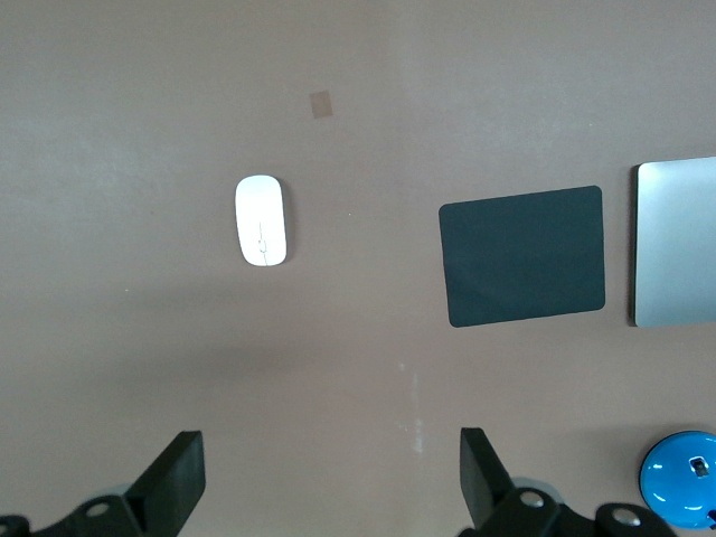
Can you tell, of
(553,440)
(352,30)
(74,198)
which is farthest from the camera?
(553,440)

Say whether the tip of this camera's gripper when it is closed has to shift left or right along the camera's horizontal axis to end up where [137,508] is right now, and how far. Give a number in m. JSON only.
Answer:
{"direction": "left", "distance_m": 0.048}

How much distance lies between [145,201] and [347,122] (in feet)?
0.894

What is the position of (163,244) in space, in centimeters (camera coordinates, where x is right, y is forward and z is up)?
(-25.5, 55.6, 3.7)

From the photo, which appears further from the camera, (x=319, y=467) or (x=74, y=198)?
(x=319, y=467)

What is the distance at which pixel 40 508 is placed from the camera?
63.1cm

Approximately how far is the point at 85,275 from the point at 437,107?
500 mm

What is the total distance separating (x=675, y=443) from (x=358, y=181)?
55.6 centimetres

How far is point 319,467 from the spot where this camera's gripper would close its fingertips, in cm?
50.3

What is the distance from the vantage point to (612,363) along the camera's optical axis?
58.6 centimetres

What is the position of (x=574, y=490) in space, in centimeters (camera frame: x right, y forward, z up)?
(30.9, 62.3, -31.5)

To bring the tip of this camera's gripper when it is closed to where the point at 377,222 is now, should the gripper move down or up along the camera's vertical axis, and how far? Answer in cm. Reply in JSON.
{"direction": "up", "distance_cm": 12.7}

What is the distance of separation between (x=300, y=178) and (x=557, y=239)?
33.6 centimetres

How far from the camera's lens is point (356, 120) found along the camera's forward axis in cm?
52.5

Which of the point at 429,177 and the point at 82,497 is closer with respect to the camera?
the point at 429,177

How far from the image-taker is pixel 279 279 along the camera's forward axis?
0.565 meters

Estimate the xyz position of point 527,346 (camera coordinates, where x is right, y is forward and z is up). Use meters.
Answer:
(0.223, 0.582, -0.098)

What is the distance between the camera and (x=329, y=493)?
2.050 feet

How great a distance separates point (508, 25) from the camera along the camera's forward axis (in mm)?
503

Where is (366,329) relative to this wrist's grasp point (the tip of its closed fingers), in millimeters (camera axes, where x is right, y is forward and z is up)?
(17, 413, -12)

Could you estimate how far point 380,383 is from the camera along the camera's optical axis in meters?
0.592

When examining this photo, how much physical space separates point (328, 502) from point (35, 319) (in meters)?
0.478

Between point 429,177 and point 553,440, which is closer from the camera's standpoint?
point 429,177

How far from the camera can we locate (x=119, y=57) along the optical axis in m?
0.511

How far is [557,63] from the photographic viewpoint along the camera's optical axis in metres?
0.511

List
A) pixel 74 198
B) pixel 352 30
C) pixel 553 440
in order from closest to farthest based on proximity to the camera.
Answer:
pixel 352 30 → pixel 74 198 → pixel 553 440

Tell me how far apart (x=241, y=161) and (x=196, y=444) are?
445 mm
